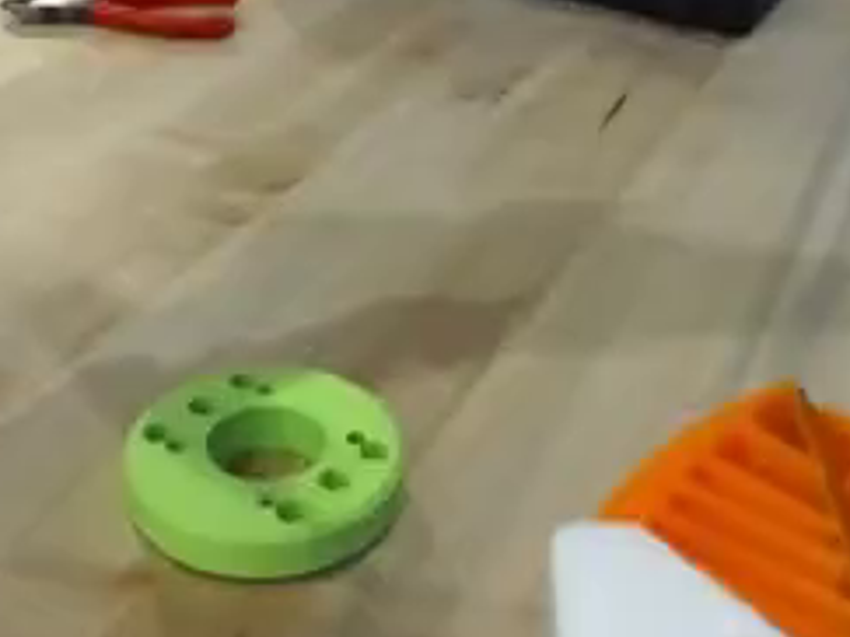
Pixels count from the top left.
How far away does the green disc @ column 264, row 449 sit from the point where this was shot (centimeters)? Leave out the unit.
42.8
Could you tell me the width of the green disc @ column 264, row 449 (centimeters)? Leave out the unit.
8.5
